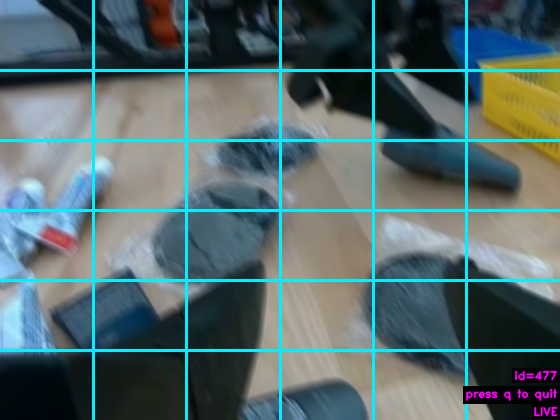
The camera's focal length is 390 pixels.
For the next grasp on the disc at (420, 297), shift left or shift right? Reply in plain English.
To grasp the disc at (420, 297), the jaws have to slide right.
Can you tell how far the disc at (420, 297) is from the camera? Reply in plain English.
From the viewpoint of this photo, the disc at (420, 297) is 20.6 cm away.
